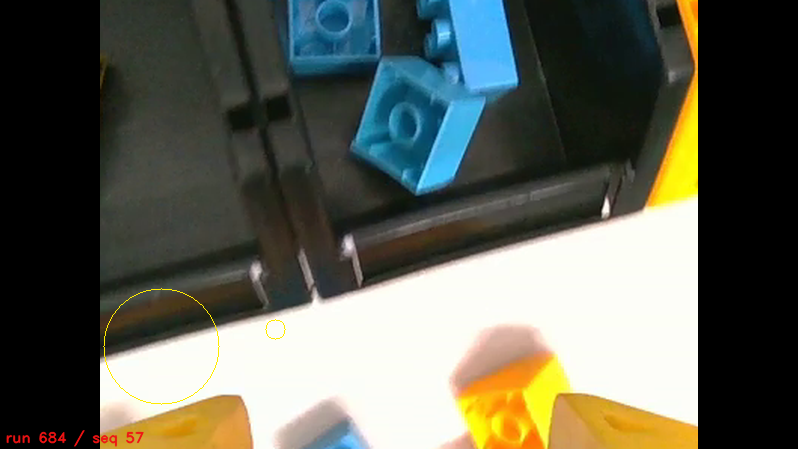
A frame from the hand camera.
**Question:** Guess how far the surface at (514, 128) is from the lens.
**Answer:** 0.24 m

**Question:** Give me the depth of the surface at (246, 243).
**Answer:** 0.22 m

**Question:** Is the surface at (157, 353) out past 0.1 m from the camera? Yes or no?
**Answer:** Yes

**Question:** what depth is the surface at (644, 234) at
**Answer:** 0.25 m

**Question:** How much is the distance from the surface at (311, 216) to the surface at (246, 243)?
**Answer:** 0.07 m

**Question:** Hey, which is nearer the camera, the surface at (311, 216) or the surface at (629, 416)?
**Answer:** The surface at (629, 416)

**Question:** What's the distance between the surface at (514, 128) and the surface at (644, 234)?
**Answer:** 0.07 m

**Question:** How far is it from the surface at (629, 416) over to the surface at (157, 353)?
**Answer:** 0.19 m

